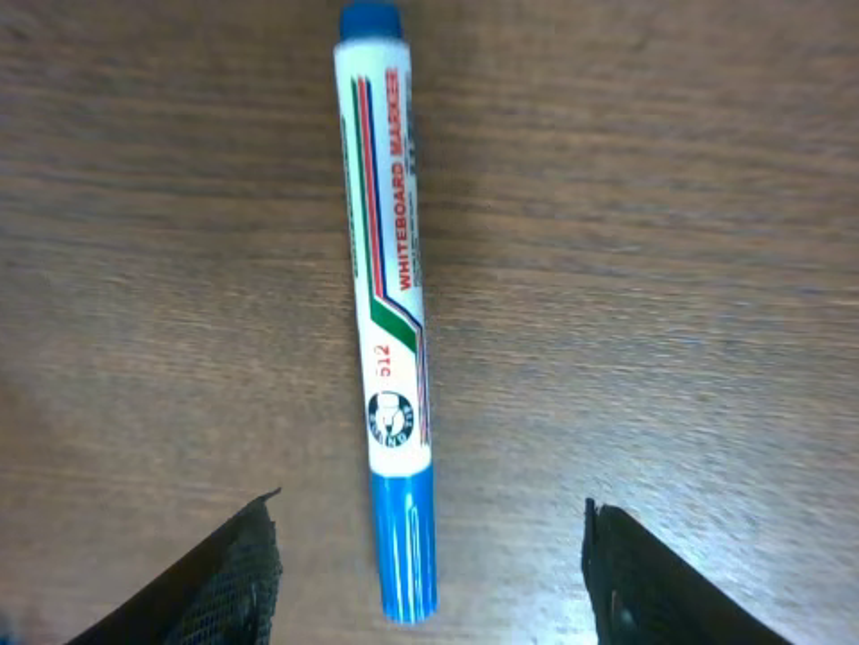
### vertical offset of the blue pen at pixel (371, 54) from the tool axis in the gripper frame?
(A) down by 71 millimetres
(B) up by 71 millimetres
(B) up by 71 millimetres

### Gripper needs to go left or right to reach the blue pen?
(A) left
(B) right
(A) left

### How far is the blue pen in front of your fingers, counting only the gripper's forward direction?
(A) 93 millimetres
(B) 56 millimetres
(C) 155 millimetres
(D) 257 millimetres
(B) 56 millimetres

